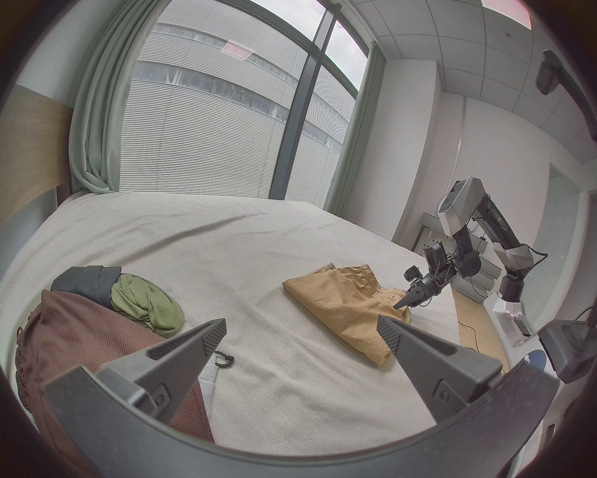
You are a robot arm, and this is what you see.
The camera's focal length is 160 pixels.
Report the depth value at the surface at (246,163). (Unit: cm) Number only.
124
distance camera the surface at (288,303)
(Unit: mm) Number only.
323
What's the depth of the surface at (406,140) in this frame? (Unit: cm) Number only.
159
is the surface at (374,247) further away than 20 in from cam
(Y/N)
Y
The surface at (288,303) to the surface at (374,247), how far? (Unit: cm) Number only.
70
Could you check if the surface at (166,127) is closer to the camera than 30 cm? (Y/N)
N
